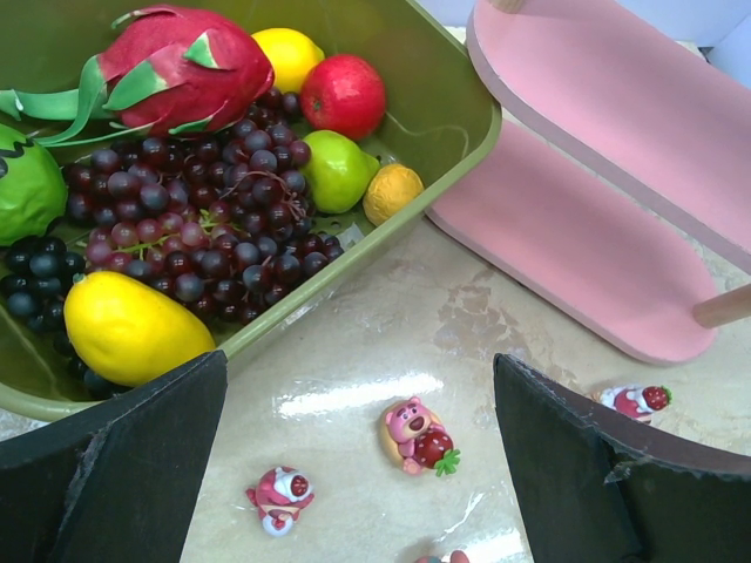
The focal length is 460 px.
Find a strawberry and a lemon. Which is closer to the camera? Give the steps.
Strawberry: at (437, 454), depth ≈ 35.1 cm
Lemon: at (394, 187), depth ≈ 40.5 cm
Comparison: 35.1 < 40.5
Answer: strawberry
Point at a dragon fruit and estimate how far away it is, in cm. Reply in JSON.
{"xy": [183, 73], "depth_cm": 31.9}
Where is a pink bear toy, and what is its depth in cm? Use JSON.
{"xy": [283, 493], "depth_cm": 31.0}
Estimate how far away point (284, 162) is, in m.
0.36
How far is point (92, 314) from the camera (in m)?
0.27
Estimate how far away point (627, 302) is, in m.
0.49
